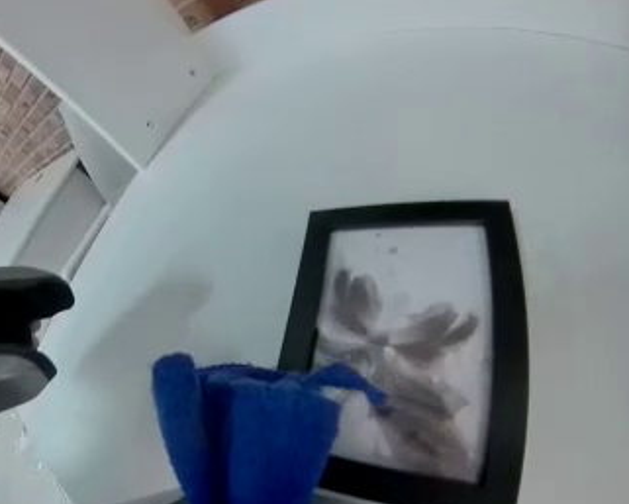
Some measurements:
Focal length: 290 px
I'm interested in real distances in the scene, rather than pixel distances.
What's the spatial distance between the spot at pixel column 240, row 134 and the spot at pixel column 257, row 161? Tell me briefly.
That's roughly 7.0 centimeters.
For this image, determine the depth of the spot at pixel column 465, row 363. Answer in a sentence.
The spot at pixel column 465, row 363 sits about 12.1 centimeters away.
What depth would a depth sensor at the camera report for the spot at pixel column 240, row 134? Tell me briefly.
Its depth is about 32.1 centimeters.
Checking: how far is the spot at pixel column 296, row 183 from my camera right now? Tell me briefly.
23.9 centimeters or so.
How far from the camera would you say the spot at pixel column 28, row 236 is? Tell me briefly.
Roughly 60.6 centimeters from the viewpoint.
